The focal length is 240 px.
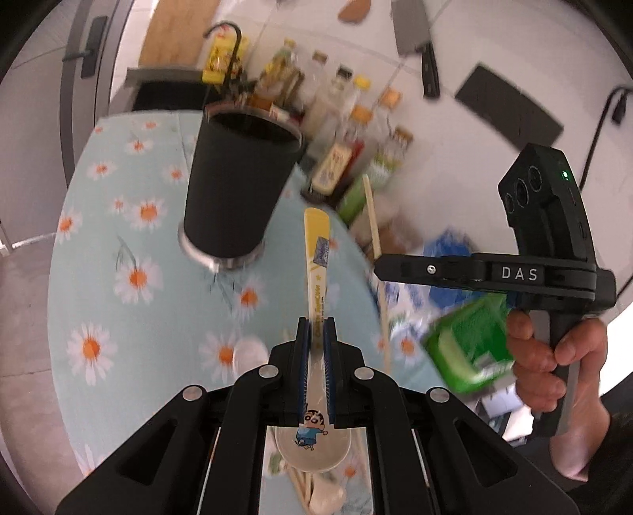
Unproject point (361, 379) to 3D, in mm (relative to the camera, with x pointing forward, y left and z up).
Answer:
(78, -15, -40)

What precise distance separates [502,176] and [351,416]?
0.378 m

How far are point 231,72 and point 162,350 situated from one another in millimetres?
1003

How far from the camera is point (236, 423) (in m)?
0.054

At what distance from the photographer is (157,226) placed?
269mm

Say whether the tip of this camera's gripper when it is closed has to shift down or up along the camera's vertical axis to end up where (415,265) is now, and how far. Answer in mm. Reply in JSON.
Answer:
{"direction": "up", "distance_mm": 34}

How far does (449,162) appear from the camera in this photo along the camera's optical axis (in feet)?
1.091

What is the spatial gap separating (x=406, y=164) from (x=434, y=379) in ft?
1.199

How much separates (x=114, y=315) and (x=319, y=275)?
219 mm

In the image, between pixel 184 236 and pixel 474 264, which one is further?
pixel 184 236

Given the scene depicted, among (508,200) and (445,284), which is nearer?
(445,284)

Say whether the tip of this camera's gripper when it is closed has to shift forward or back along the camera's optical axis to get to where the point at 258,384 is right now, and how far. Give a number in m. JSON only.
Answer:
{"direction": "back", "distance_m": 0.059}

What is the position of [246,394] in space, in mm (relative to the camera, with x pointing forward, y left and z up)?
(66, 22, -40)

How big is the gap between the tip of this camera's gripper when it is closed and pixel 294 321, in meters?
0.160

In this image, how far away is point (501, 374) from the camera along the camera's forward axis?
11.28 inches

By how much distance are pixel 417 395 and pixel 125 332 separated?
0.251 meters

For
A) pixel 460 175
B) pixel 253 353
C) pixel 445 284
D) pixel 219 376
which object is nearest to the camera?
pixel 445 284

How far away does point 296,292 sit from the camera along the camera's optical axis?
313mm

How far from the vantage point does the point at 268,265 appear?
318 mm

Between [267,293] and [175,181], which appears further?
[175,181]

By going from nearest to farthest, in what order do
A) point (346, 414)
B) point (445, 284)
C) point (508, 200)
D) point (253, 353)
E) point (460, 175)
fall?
point (346, 414) → point (445, 284) → point (508, 200) → point (253, 353) → point (460, 175)

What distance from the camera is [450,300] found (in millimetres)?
313

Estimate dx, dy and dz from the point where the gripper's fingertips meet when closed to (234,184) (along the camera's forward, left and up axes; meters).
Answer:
(0.070, 0.075, 0.106)

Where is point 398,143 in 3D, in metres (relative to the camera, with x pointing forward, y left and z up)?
(0.344, -0.128, 0.195)

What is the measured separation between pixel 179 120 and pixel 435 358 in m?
0.738

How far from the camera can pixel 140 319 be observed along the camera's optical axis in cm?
19.6

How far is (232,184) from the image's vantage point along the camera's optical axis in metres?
0.200
